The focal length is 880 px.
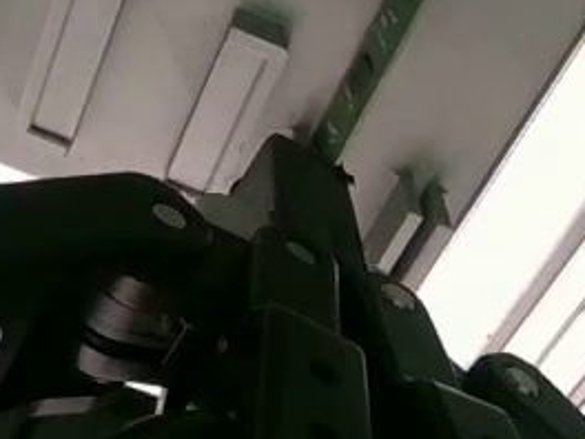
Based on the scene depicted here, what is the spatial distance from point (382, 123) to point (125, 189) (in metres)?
0.16

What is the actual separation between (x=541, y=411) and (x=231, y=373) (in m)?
0.05

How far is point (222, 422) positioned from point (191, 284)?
0.03m

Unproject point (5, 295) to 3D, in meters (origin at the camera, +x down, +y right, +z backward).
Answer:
(0.008, -0.032, -0.095)

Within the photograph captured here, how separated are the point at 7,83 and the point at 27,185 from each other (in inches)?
6.51

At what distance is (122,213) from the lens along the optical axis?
0.369 ft

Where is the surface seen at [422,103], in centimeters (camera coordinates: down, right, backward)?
(-3.4, 3.8, -26.4)

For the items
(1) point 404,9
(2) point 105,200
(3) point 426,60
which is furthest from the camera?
(3) point 426,60

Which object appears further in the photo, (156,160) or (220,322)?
(156,160)

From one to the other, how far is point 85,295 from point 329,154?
0.528ft

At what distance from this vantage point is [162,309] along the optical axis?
0.380 ft

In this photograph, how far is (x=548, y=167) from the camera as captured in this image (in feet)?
0.92

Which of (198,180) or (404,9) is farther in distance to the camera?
(198,180)

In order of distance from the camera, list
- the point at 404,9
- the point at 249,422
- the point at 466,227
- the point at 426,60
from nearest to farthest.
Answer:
the point at 249,422
the point at 404,9
the point at 426,60
the point at 466,227

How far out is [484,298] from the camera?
306 mm

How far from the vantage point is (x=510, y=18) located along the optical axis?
0.826 ft

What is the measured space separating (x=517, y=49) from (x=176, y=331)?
0.17 m

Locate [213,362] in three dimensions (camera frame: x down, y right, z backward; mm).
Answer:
(18, -10, -108)

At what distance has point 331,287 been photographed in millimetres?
124

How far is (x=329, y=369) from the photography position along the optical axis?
9.8 centimetres

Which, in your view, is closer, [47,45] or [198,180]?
[47,45]

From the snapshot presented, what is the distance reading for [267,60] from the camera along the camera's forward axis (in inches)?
9.63

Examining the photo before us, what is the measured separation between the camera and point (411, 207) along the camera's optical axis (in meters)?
0.26
